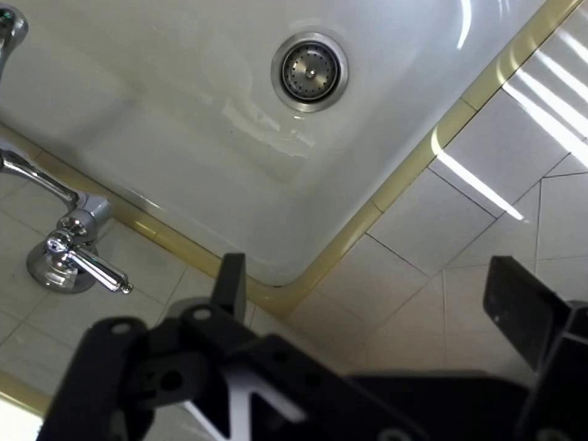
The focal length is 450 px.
The estimated depth of the spot at pixel 331,316 from the camera is 635 millimetres.
The spot at pixel 73,269 lies at roughly 457 millimetres from the camera.
Seen from the camera, the spot at pixel 551,177 lies at a depth of 513 millimetres.
Comparing the spot at pixel 358,329 and the spot at pixel 412,141, the smaller distance from the camera belongs to the spot at pixel 412,141.
The distance of the spot at pixel 551,177 from the spot at pixel 109,254 is about 521 millimetres.
